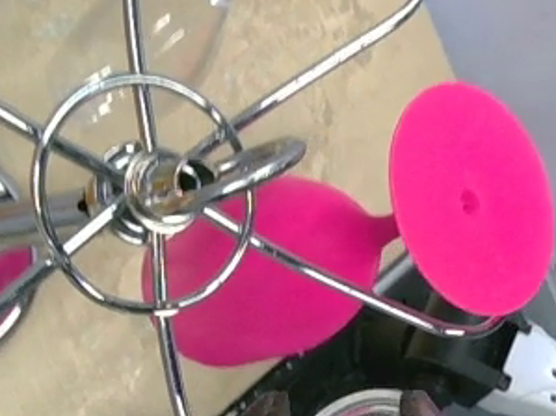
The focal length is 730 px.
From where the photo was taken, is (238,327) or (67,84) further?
(67,84)

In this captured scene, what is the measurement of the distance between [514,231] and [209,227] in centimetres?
12.8

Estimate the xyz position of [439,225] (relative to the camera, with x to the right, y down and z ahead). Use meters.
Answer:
(0.049, 0.005, 0.216)

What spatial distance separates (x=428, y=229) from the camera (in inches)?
8.36

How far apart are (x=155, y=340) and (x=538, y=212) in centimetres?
34.1

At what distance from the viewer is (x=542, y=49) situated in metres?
0.694

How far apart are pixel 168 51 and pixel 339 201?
0.308 m

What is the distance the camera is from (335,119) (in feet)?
2.095

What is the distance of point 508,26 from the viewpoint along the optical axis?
0.708m

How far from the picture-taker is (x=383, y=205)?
65.9 cm

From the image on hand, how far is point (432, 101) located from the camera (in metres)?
0.222

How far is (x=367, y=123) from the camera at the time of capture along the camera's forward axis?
0.659 meters

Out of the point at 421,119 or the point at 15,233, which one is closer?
the point at 15,233

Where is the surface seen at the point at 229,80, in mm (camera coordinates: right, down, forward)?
(-35, -96, 580)

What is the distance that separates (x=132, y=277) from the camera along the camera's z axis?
517 millimetres

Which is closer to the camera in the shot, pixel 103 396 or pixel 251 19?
pixel 103 396

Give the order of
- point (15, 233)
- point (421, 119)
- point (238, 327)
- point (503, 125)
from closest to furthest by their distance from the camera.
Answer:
point (15, 233)
point (421, 119)
point (503, 125)
point (238, 327)

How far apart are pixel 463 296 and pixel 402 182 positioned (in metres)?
0.039

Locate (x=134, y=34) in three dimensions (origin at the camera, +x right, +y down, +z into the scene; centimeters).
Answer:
(-3.4, -4.2, 18.9)

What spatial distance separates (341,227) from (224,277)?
9.1cm

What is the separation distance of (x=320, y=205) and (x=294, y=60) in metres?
0.359

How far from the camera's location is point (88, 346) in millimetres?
493

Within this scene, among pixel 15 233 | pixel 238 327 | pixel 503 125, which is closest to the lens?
pixel 15 233
